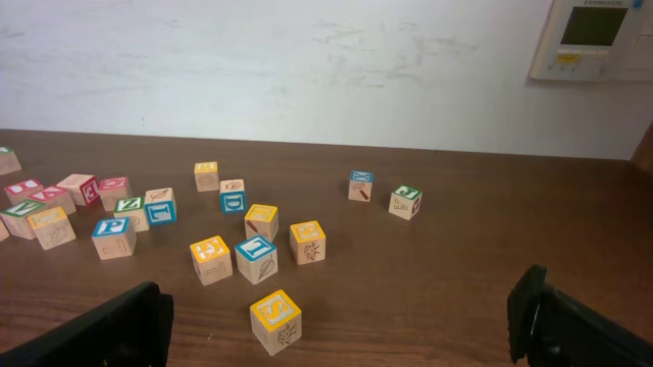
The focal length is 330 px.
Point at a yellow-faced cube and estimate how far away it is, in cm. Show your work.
Position in the image: (275, 312)
Edge pixels: (262, 299), (291, 342)
Size in the image = sqrt((291 - 262)**2 + (342 - 299)**2) = 52 px
Physical size ~ 4.2 cm
Depth = focal length * physical size / size in the image = 330 * 4.2 / 52 = 26.7 cm
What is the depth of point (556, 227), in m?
0.429
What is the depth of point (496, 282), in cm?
33.9
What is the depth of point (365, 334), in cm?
28.1
